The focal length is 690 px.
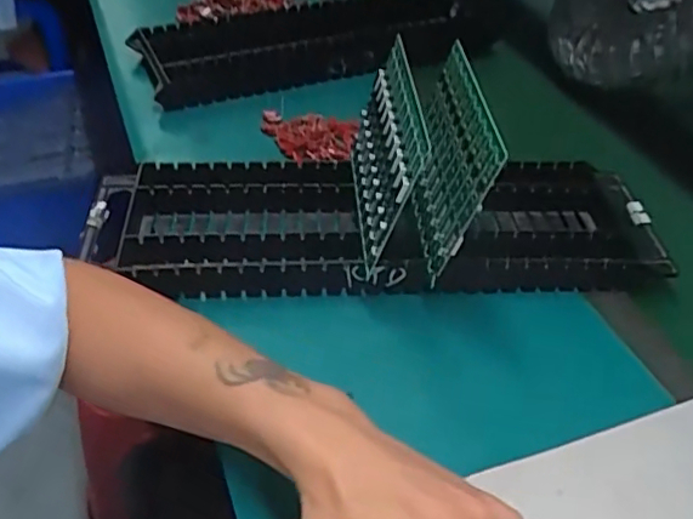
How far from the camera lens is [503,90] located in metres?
0.907

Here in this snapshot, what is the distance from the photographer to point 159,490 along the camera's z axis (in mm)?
1064

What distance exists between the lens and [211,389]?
37.1 cm

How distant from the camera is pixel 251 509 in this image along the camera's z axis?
0.398 metres

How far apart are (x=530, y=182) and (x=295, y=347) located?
250 millimetres

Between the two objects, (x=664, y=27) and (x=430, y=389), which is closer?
(x=430, y=389)

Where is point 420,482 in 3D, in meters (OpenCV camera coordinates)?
(0.036, 0.107, 0.329)

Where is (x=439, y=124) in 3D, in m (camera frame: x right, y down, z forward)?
(0.073, -0.106, 0.537)

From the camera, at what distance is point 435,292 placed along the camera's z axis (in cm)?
53.0

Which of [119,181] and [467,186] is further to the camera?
[119,181]

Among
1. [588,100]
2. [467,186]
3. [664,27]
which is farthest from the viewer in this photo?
[588,100]

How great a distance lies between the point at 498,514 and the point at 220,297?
0.257m

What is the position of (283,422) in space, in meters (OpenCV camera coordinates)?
(-0.032, 0.083, 0.348)

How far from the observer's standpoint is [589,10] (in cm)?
70.6

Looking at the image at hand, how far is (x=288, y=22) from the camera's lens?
30.94 inches

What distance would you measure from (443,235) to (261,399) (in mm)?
194

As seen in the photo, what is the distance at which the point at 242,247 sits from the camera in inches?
20.68

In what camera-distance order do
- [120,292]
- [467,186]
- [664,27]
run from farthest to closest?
1. [664,27]
2. [467,186]
3. [120,292]

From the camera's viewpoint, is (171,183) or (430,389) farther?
(171,183)

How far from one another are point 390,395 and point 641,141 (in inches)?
19.35

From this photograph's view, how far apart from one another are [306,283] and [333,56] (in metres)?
0.330

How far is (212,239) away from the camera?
1.720 ft

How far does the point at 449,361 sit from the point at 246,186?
218mm
